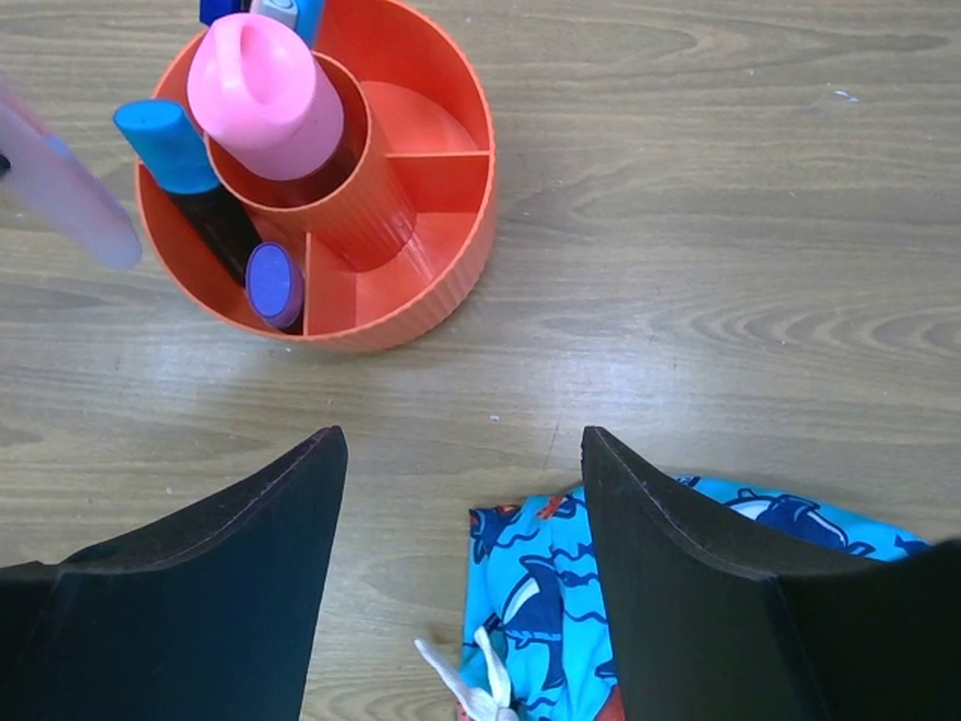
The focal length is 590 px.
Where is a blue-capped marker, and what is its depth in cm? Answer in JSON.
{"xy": [158, 128], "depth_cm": 20.6}
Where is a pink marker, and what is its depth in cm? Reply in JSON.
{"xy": [271, 75], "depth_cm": 17.7}
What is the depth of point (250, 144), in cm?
18.4
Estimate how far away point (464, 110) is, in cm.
27.5
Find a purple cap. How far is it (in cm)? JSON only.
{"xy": [275, 283], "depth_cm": 19.8}
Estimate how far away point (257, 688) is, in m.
0.092
